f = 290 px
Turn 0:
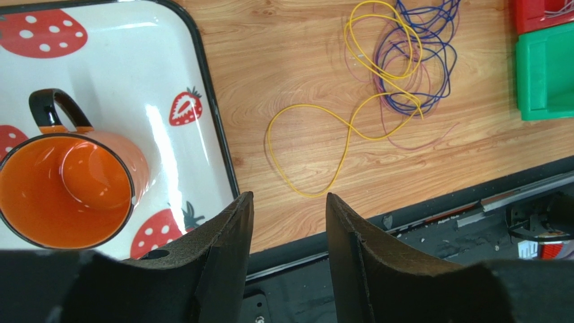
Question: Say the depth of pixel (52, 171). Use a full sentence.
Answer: From where the picture was taken, pixel (52, 171) is about 25.6 cm away.

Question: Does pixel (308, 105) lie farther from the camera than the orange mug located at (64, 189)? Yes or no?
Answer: Yes.

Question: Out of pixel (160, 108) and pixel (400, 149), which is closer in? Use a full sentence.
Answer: Checking pixel (160, 108) against pixel (400, 149), the one with less depth is pixel (160, 108).

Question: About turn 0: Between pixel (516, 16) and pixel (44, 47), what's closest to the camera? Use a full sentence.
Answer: When pixel (516, 16) and pixel (44, 47) are compared by distance to the camera, the closer is pixel (44, 47).

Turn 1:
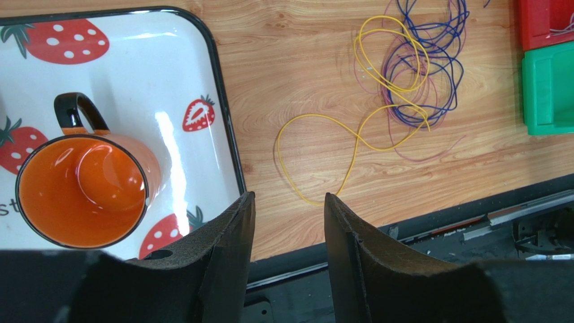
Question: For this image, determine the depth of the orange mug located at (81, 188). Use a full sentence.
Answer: The orange mug located at (81, 188) appears at a camera distance of 28.3 cm.

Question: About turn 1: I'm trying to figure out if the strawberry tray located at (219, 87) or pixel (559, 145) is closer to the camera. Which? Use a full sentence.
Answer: Measured from the camera, the closer of the strawberry tray located at (219, 87) and pixel (559, 145) is the strawberry tray located at (219, 87).

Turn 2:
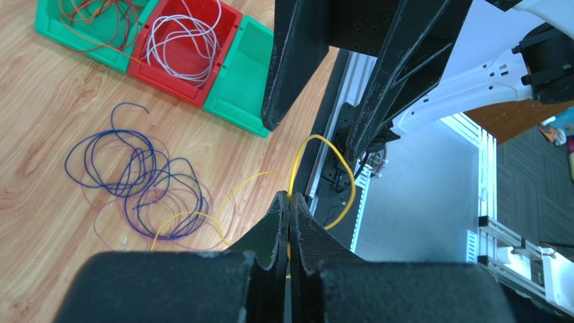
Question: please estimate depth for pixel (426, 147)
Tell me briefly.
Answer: The distance between the lens and pixel (426, 147) is 76.5 cm.

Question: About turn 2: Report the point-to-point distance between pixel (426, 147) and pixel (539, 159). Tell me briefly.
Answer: Straight-line distance, pixel (426, 147) to pixel (539, 159): 273.3 cm.

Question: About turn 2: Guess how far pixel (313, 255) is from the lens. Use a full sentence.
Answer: Seen from the camera, pixel (313, 255) lies at a depth of 7.4 cm.

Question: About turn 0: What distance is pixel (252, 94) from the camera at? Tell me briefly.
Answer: The depth at pixel (252, 94) is 32.6 cm.

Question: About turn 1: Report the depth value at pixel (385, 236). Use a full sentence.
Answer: The estimated depth of pixel (385, 236) from the camera is 9.2 cm.

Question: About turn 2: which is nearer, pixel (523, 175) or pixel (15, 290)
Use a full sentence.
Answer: From the camera's viewpoint, the closer of pixel (523, 175) and pixel (15, 290) is pixel (15, 290).

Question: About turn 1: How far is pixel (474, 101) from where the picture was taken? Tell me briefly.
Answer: The depth of pixel (474, 101) is 41.9 cm.

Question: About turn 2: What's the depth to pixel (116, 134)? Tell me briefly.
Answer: Pixel (116, 134) has a depth from the camera of 43.3 cm.

